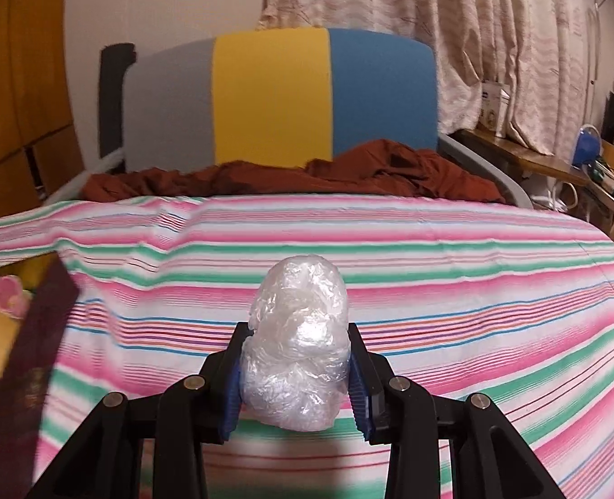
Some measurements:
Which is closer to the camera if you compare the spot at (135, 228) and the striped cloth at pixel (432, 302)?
striped cloth at pixel (432, 302)

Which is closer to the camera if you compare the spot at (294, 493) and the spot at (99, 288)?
spot at (294, 493)

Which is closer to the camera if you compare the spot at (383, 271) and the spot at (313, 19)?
spot at (383, 271)

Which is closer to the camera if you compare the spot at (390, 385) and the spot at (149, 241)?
spot at (390, 385)

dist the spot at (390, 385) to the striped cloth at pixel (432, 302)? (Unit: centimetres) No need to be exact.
18

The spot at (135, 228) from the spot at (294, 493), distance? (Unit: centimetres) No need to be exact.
35

